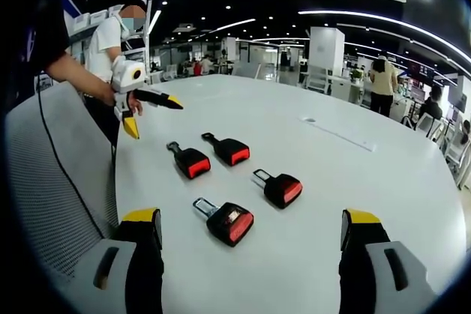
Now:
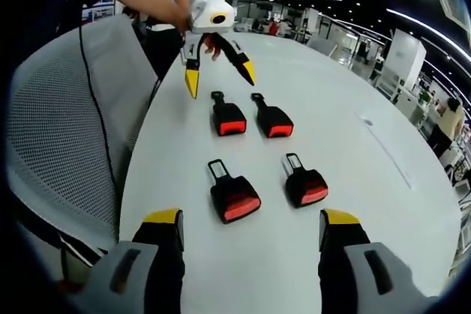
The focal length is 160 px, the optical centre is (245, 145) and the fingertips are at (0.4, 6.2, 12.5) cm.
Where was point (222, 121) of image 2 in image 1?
[188, 165]
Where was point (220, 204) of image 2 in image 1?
[220, 232]
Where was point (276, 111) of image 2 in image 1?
[229, 141]
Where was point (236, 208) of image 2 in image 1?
[235, 228]
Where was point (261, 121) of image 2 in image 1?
[220, 155]
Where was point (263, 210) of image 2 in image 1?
[257, 222]
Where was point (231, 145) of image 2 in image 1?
[203, 183]
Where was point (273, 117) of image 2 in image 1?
[229, 147]
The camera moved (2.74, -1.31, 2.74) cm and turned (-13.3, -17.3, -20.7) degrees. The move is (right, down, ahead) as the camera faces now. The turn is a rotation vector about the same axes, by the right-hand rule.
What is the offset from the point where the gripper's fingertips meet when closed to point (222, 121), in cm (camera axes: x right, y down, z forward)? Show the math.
Same point in image 1: (188, 165)
Lens distortion: too large to triangulate
Estimated depth ~ 26.4 cm
Right of the camera ~ -3.9 cm
Down from the camera ~ -4.2 cm
From the fingertips = (right, down, depth) - fingertips = (-3.9, -4.2, 26.4) - (0.4, 6.2, 12.5) = (-4.3, -10.4, 13.9) cm
Between the fingers? no
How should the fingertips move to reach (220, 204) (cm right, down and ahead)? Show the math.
Same point in image 1: (220, 232)
Lens distortion: too large to triangulate
Estimated depth ~ 17.6 cm
Right of the camera ~ -3.0 cm
Down from the camera ~ 6.8 cm
From the fingertips = (right, down, depth) - fingertips = (-3.0, 6.8, 17.6) - (0.4, 6.2, 12.5) = (-3.4, 0.6, 5.1) cm
Between the fingers? no
